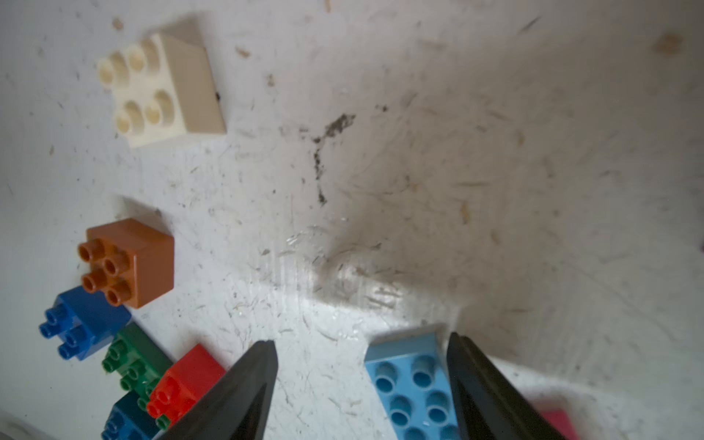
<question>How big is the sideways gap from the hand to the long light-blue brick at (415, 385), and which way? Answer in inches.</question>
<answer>Probably 0.9 inches to the right.</answer>
